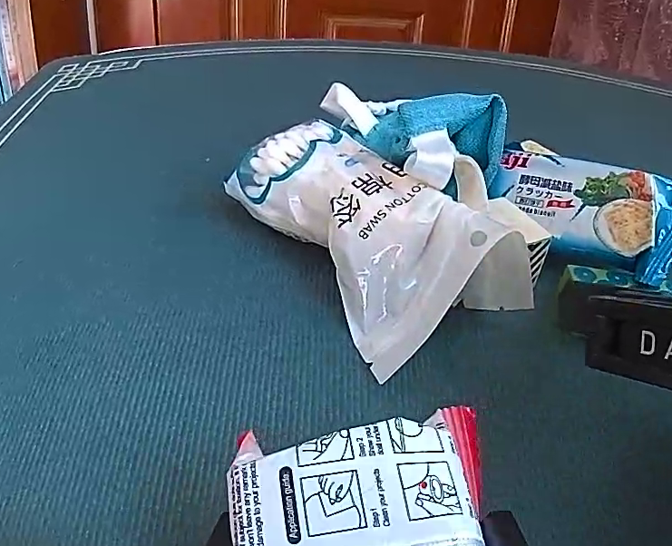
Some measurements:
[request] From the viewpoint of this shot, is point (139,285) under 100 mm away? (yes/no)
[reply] No.
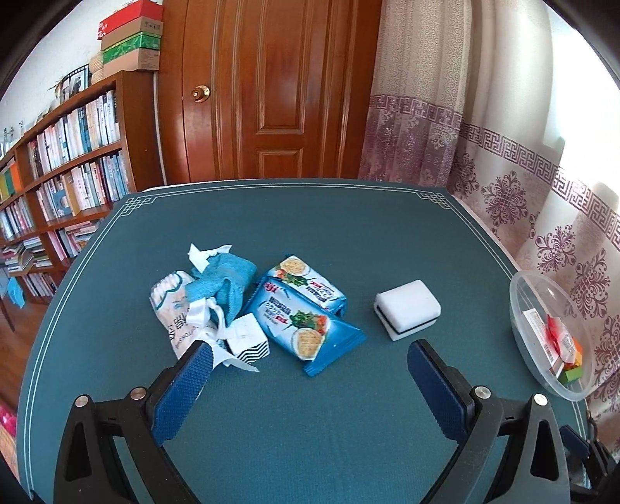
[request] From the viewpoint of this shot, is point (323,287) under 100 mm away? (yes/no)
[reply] No.
